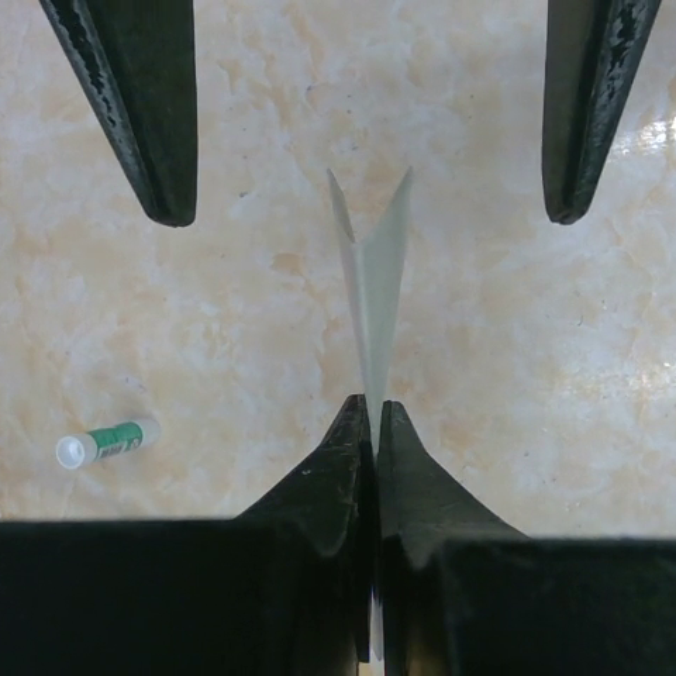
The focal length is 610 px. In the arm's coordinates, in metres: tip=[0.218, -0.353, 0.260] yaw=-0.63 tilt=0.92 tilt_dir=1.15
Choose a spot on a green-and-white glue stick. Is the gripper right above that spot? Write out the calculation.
Green-and-white glue stick: at (97, 444)
Going straight down, the gripper lands at: (478, 376)
Error right in the image ≈ -0.224 m
Error up in the image ≈ -0.041 m
Image right, in the arm's axes = (cos(yaw), sin(yaw)) = (cos(-0.63), sin(-0.63)) = (0.808, -0.589)
Image up, in the arm's axes = (-sin(yaw), cos(yaw)) = (0.589, 0.808)
Move = error right * image right + error up * image up = -0.224 * (0.808, -0.589) + (-0.041) * (0.589, 0.808) = (-0.205, 0.099) m
Target = tip + move = (0.218, -0.353) + (-0.205, 0.099) = (0.013, -0.254) m
Distance to move = sqrt((-0.205)^2 + 0.099^2) = 0.228 m
Lined up (within 0.02 m)? 0.228 >= 0.02, so no
